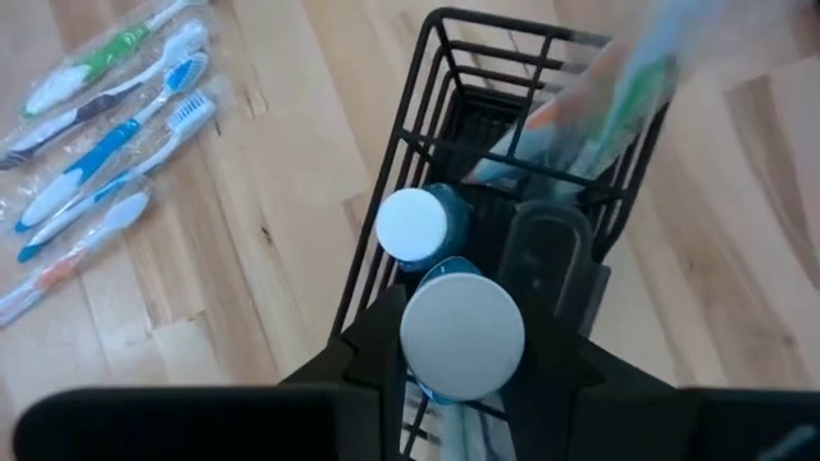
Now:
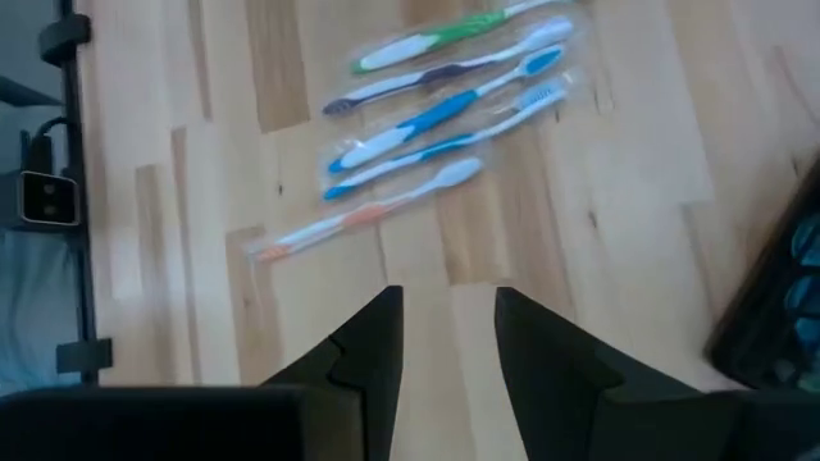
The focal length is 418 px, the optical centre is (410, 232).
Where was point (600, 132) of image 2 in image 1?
[258, 138]
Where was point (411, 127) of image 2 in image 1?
[79, 170]
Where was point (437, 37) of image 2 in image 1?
[88, 67]
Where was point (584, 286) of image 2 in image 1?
[271, 305]
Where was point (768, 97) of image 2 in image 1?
[401, 70]
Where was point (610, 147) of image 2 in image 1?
[269, 153]
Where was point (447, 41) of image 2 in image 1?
[101, 69]
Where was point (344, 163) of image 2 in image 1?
[26, 221]
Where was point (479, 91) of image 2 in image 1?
[137, 118]
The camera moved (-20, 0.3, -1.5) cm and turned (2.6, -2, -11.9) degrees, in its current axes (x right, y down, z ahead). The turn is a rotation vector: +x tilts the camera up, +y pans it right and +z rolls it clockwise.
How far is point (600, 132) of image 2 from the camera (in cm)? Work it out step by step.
In image 1: (258, 138)
Lens distortion: small
Without the rotation = (258, 138) rotated by (-2.6, 2, 11.9) degrees = (296, 131)
Disparity in x = 296 - 600 = -304 px
Pixels from centre = 296 - 410 = -114 px
Depth = (focal length * move right - pixels from centre * move ahead) / disparity = (418 * (-20) - (-114) * (-1.5)) / (-304) = (-8360 - 171) / (-304) = -8531 / (-304) = 28.1 cm
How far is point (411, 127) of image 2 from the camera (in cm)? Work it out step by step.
In image 1: (79, 170)
Lens distortion: small
Without the rotation = (79, 170) rotated by (-2.6, 2, 11.9) degrees = (122, 127)
Disparity in x = 122 - 411 = -289 px
Pixels from centre = 122 - 410 = -288 px
Depth = (focal length * move right - pixels from centre * move ahead) / disparity = (418 * (-20) - (-288) * (-1.5)) / (-289) = (-8360 - 432) / (-289) = -8792 / (-289) = 30.4 cm
